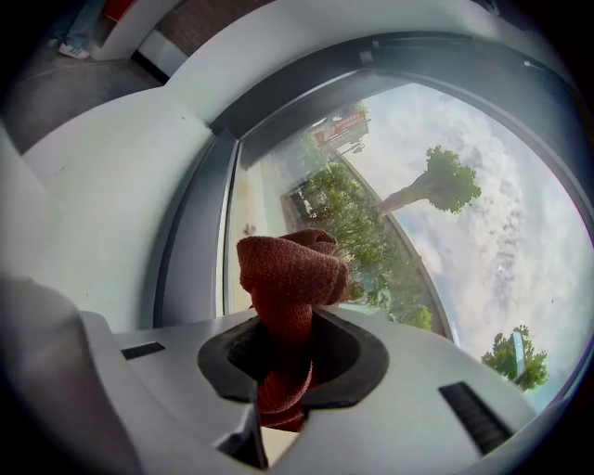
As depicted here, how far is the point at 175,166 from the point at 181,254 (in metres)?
0.245

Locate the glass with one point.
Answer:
(371, 186)

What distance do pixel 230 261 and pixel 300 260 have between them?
177mm

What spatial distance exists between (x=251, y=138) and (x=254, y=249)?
59.8 centimetres

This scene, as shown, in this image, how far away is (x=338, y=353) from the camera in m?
0.063

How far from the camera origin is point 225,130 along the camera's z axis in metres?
0.427

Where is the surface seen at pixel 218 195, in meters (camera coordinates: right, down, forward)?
(-0.161, -0.082, 0.271)

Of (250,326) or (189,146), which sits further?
(189,146)

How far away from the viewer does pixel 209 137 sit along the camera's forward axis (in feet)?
1.333

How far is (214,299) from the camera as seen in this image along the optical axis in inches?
6.54

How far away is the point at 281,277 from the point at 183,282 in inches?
5.93

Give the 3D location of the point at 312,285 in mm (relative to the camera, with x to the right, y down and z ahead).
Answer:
(10, 30, 79)

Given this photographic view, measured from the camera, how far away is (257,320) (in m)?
0.076

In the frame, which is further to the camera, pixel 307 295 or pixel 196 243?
pixel 196 243

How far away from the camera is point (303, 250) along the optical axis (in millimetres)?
87

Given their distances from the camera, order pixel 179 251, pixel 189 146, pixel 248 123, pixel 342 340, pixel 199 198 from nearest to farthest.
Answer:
1. pixel 342 340
2. pixel 179 251
3. pixel 199 198
4. pixel 189 146
5. pixel 248 123

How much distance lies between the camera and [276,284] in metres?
0.076

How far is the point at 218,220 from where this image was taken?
24.2 cm
